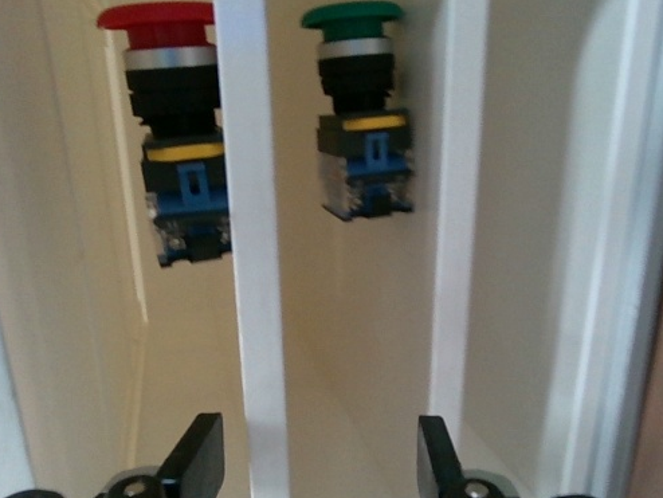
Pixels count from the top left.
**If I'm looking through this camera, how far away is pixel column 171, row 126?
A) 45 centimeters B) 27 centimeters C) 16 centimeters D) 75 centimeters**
C

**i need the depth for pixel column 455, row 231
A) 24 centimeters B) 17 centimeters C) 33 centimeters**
B

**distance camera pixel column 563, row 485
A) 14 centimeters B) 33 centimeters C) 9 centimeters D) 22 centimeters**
D

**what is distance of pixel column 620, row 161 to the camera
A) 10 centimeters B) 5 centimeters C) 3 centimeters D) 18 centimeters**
D

